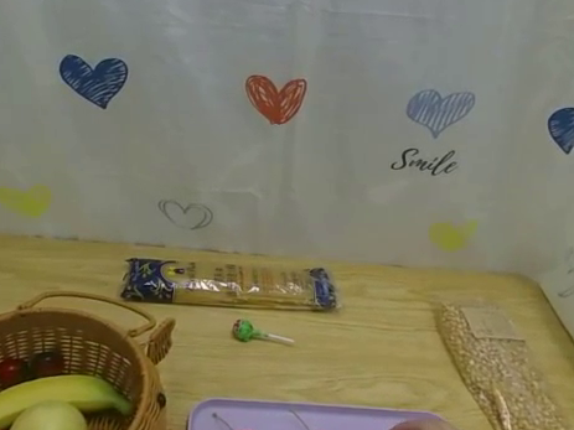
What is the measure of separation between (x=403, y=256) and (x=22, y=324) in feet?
1.857

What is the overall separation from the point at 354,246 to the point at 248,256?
163mm

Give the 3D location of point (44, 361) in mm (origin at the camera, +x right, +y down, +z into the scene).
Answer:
(-258, 173, 607)

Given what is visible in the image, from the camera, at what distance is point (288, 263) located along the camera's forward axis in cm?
87.5

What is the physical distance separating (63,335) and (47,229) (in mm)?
277

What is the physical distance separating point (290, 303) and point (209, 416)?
0.216 meters

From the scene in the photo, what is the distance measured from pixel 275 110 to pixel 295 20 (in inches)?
5.05

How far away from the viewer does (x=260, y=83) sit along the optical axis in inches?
25.71

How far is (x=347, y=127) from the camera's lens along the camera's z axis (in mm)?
714

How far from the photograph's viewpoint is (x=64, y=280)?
0.773 metres

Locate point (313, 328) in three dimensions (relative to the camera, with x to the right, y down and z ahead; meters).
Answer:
(0.034, 0.169, 0.798)

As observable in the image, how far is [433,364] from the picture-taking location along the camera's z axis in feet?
2.633

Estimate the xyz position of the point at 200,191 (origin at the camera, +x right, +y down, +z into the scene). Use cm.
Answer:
(-11.9, -3.6, 78.6)

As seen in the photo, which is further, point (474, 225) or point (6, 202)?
point (474, 225)

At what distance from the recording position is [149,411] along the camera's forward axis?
0.506m

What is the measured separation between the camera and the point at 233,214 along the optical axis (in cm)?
82.4

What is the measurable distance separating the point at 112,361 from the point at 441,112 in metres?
0.498

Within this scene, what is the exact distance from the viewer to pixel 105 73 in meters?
0.629

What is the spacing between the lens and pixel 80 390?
0.593 m
